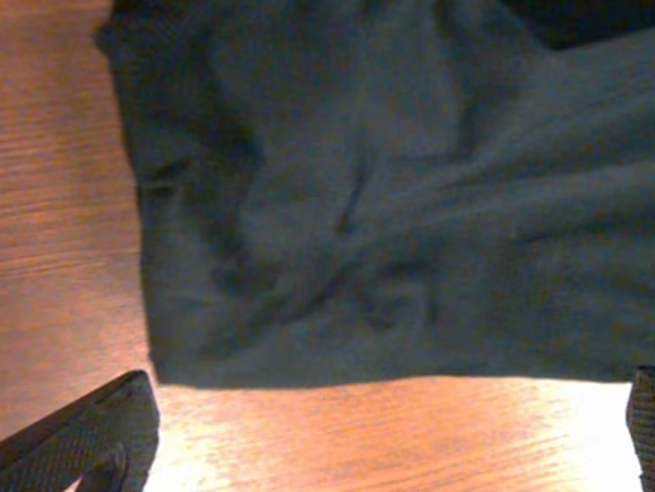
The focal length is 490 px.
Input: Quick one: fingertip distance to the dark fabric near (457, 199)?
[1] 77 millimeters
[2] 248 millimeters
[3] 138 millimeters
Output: [3]
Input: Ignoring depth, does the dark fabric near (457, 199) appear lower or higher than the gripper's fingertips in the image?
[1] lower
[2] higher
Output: [2]
